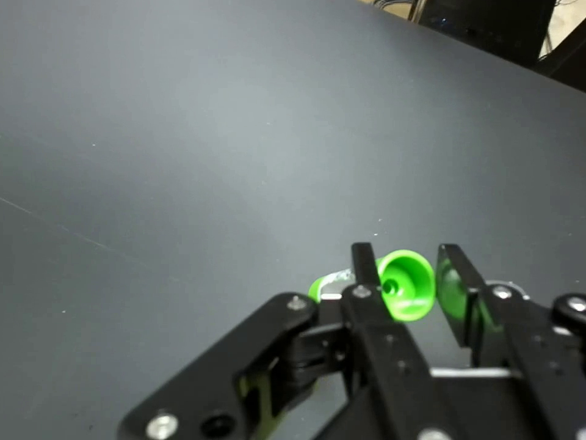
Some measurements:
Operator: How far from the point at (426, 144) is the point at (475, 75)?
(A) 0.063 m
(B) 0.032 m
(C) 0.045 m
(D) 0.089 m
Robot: (D) 0.089 m
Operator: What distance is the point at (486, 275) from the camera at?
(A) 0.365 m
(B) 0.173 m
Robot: (A) 0.365 m
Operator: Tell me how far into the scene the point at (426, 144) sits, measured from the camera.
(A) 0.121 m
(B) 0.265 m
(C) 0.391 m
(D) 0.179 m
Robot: (C) 0.391 m
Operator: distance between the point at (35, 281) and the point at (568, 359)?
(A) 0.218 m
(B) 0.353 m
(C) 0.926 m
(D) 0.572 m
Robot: (B) 0.353 m
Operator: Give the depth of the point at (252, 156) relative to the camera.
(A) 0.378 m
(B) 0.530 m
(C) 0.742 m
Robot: (A) 0.378 m
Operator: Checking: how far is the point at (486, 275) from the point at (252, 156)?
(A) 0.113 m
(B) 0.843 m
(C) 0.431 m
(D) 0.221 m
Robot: (D) 0.221 m
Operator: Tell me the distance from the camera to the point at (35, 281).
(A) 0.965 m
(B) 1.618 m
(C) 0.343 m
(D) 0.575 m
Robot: (C) 0.343 m
